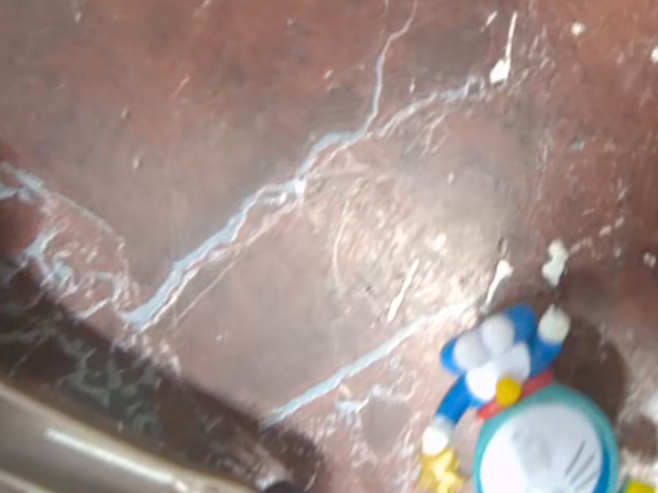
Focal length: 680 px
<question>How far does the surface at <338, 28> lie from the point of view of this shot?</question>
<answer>15.5 cm</answer>
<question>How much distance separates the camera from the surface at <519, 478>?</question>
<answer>13.3 cm</answer>
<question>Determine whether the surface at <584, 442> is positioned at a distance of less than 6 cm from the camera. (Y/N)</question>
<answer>N</answer>
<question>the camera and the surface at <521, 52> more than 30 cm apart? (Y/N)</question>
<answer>N</answer>
